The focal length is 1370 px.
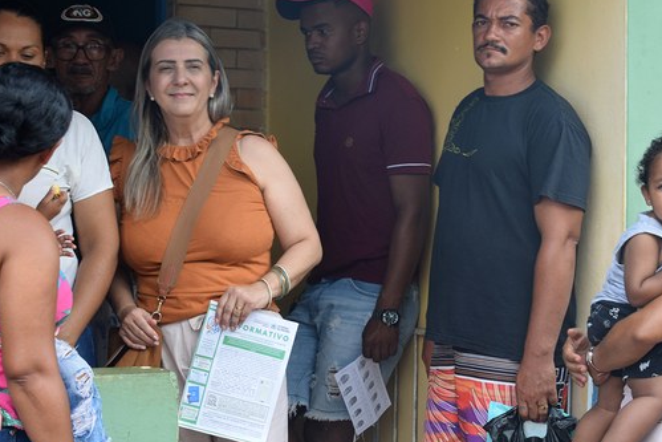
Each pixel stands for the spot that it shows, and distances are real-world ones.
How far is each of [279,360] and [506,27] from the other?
1342mm

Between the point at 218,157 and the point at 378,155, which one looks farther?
the point at 378,155

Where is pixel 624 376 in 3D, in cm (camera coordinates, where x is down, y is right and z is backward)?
(43, 82, -382)

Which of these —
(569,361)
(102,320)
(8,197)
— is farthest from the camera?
(102,320)

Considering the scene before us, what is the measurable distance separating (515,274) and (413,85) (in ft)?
4.02

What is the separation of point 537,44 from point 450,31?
749 mm

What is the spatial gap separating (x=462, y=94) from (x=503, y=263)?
0.86 meters

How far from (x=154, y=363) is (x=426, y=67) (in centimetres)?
182

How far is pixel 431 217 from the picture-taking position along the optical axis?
210 inches

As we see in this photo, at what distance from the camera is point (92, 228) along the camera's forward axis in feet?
14.1

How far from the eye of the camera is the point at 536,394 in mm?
4430

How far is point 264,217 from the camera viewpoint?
446cm

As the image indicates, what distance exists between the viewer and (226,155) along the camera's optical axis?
4461 mm

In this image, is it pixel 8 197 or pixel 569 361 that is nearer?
pixel 8 197

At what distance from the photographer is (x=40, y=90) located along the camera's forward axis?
125 inches

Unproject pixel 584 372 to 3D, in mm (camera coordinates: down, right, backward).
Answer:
(443, 742, -4002)

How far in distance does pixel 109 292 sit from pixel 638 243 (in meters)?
1.80

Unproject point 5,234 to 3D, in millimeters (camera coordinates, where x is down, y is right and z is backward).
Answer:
(29, -711, -3038)

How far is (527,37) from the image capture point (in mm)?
4601

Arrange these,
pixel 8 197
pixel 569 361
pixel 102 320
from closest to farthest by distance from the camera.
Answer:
pixel 8 197
pixel 569 361
pixel 102 320

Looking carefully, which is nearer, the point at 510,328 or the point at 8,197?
the point at 8,197

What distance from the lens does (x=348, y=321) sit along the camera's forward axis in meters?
5.28

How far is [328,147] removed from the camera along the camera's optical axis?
558 cm
